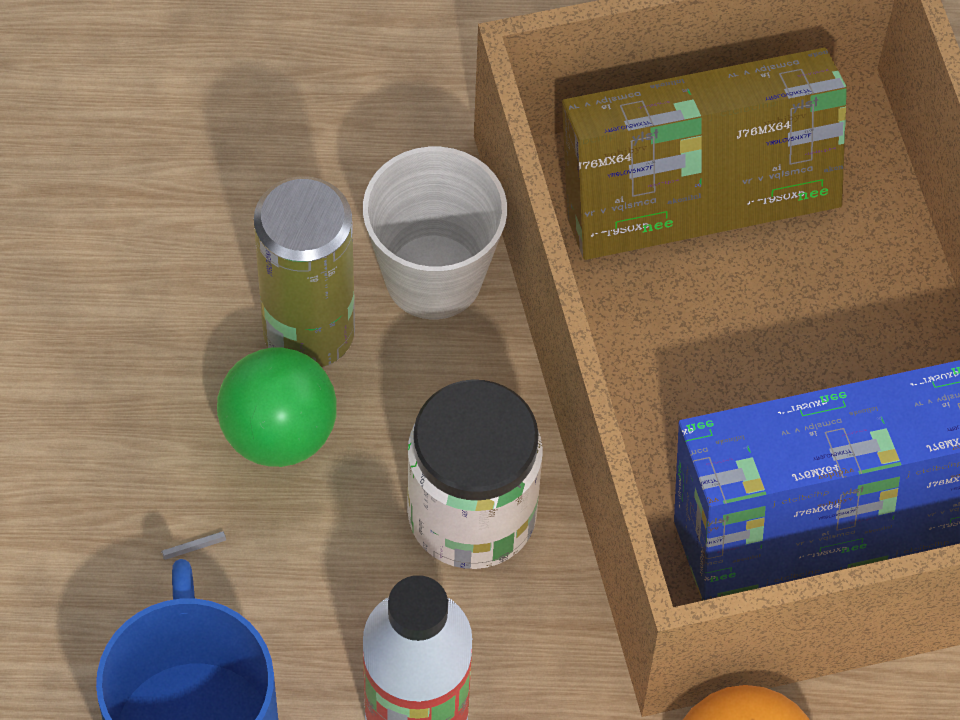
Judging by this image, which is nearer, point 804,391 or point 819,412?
point 819,412

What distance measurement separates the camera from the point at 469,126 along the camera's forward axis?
1.862 meters

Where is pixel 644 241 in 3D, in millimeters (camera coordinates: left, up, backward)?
(-95, 69, -1806)

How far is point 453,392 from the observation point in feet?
5.461

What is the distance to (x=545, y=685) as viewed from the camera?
1697 mm

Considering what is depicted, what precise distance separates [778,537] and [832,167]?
24.8cm

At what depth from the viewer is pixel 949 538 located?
5.627 ft

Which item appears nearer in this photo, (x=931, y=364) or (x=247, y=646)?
(x=247, y=646)

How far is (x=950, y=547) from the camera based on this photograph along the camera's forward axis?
63.35 inches

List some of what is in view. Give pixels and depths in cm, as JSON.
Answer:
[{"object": "ball", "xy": [276, 407], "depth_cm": 170.1}]

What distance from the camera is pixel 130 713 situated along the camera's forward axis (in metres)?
1.680

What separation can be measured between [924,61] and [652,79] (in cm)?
16.0

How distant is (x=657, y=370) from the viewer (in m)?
1.785

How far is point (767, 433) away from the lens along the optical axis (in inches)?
65.38

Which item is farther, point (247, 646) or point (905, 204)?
point (905, 204)

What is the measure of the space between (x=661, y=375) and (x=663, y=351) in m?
0.016

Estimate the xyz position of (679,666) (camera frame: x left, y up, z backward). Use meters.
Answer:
(-0.105, -0.161, -1.635)

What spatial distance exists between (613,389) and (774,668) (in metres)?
0.200
